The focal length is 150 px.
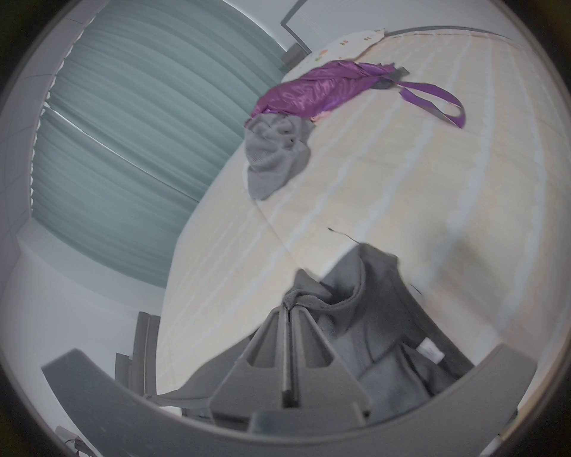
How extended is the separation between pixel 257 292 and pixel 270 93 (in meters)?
0.478

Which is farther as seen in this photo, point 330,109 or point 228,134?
point 228,134

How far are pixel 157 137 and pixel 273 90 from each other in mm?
1414

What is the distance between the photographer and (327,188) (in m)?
0.221

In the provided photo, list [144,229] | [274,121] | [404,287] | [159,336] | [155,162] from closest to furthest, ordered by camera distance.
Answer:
[404,287] < [274,121] < [159,336] < [155,162] < [144,229]

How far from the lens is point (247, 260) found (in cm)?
28.3

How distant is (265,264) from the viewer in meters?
0.243

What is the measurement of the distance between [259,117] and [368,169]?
0.268 meters

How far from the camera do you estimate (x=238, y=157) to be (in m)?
0.803

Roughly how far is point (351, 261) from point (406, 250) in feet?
0.175

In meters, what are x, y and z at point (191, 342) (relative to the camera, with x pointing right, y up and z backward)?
(-0.244, -0.298, -0.307)

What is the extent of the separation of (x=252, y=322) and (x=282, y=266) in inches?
3.84

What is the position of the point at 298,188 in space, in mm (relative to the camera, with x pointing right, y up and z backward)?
(24, 71, -272)

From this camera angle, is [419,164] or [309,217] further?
[309,217]

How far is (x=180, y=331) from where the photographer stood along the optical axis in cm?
38.2

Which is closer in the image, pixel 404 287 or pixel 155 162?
pixel 404 287

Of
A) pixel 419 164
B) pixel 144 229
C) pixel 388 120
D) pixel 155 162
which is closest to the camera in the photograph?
pixel 419 164

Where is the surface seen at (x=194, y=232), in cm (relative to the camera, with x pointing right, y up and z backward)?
(-50.2, -2.4, -77.5)

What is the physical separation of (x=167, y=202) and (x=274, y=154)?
168.1cm

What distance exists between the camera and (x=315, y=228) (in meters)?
0.206

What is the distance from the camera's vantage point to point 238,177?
58.2 cm

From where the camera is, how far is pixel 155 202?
135.0 centimetres

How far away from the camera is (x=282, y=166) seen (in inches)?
11.33
